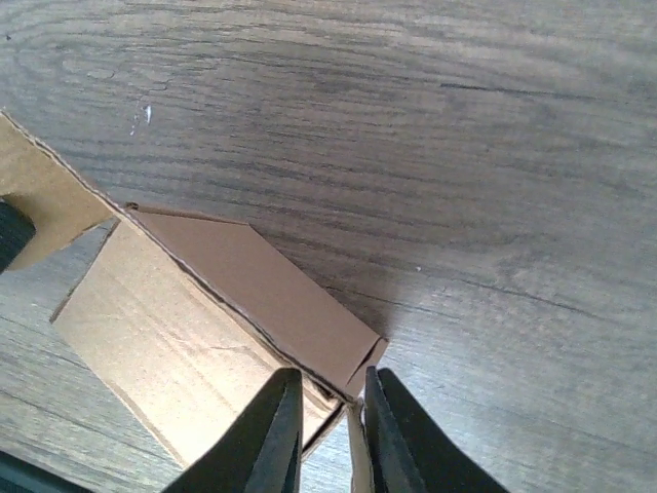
- Which is further into the scene, the spot at pixel (74, 98) or the spot at pixel (382, 72)?
- The spot at pixel (74, 98), I'd say.
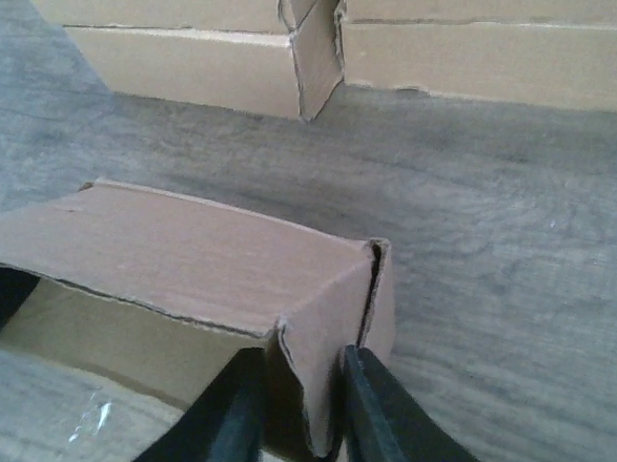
- Which is further into the scene, the spot at pixel (88, 305) or the spot at pixel (127, 275)?
- The spot at pixel (88, 305), I'd say.
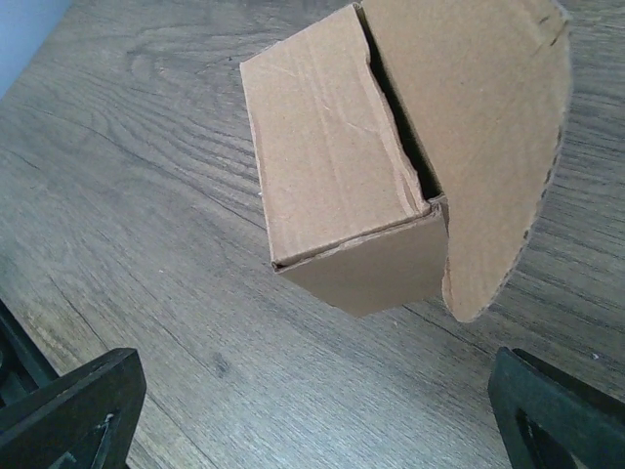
- Which is further into the scene, the spot at pixel (544, 177) or the spot at pixel (269, 86)?
- The spot at pixel (269, 86), I'd say.
